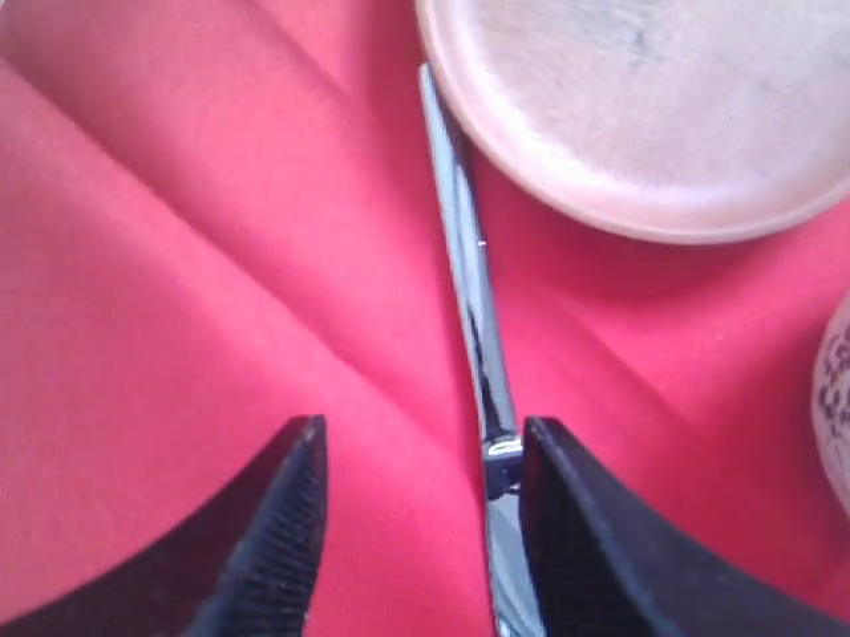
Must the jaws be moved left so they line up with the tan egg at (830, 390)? no
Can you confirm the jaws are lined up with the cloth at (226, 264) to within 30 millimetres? no
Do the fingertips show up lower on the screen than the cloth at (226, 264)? yes
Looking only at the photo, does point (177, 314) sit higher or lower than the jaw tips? higher
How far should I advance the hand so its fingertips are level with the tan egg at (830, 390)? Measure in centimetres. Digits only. 3.9
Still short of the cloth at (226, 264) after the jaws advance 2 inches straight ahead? yes
